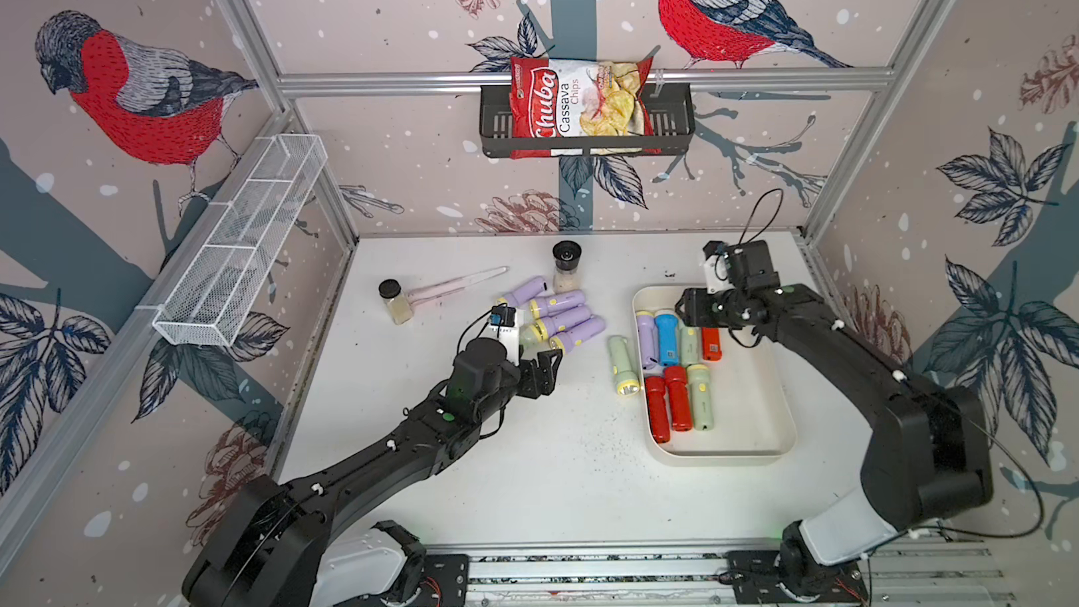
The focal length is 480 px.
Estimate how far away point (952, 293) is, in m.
0.817
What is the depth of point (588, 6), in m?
0.882
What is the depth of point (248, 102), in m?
0.902
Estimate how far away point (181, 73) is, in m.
0.743
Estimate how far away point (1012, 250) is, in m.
0.707
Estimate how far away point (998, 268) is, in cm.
73.0
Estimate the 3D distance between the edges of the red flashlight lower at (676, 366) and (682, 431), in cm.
12.3
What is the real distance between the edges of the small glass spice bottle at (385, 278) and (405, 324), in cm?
11.7
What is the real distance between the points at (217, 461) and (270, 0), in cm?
79.5
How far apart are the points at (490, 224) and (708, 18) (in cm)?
67.5
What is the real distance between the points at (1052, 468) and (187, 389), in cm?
125.5
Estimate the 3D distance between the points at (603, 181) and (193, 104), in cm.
80.6
